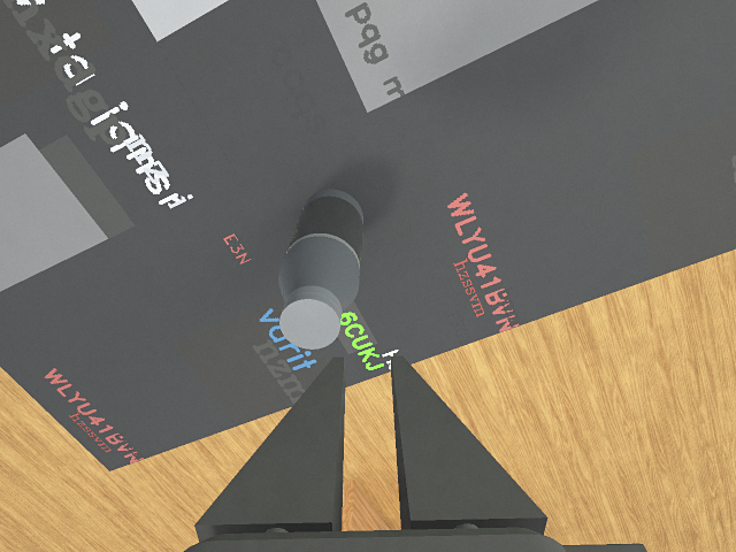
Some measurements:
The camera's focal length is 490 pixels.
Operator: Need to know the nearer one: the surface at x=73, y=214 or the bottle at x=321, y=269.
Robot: the bottle at x=321, y=269
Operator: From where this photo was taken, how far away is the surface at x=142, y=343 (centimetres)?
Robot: 42.2 cm
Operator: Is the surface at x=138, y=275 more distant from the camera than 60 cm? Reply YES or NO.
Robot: NO
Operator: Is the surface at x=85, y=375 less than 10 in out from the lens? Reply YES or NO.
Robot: NO
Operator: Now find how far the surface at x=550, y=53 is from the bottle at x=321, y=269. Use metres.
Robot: 0.199 m
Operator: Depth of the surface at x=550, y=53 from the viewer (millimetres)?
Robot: 308 mm
